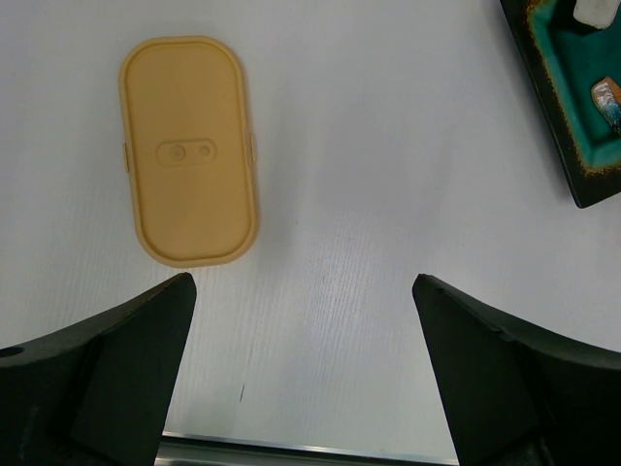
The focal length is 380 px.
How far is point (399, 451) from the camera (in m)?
0.346
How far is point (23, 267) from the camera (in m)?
0.302
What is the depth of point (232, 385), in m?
0.326
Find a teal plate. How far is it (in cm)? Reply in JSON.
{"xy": [568, 55], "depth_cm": 33.5}
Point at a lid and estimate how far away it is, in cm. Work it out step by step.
Position in the image: (188, 138)
Edges: (178, 37), (200, 264)
Size in pixels = √((200 - 178)² + (264 - 37)²) = 228 px
Real size ≈ 18.5 cm
Depth = focal length · real size / size in pixels = 380 · 18.5 / 228 = 30.8 cm
